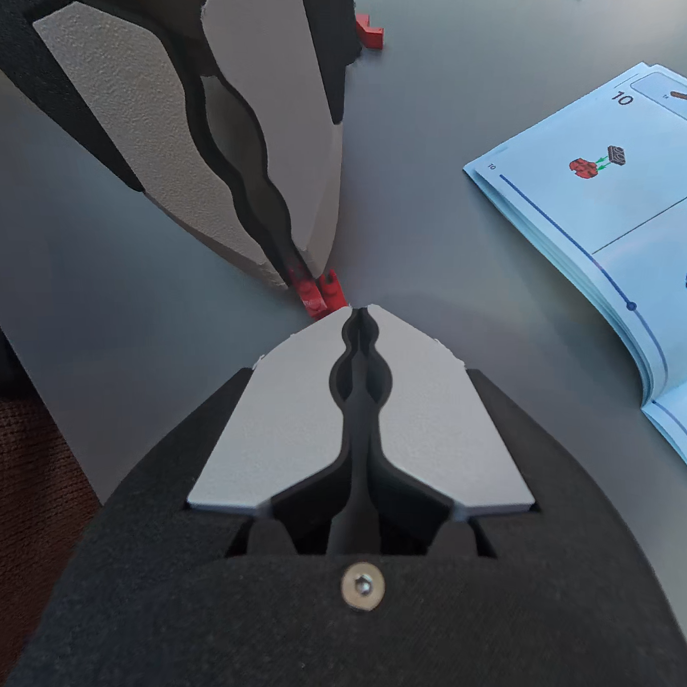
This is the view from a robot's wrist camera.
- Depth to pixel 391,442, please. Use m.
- roughly 0.075m
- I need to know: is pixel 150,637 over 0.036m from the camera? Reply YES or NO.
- YES
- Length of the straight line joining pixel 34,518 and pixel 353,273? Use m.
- roughly 0.176m
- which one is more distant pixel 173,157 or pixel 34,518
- pixel 34,518
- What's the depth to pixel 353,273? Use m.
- roughly 0.158m
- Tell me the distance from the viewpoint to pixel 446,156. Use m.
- roughly 0.162m
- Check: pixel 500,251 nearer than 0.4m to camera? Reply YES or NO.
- YES
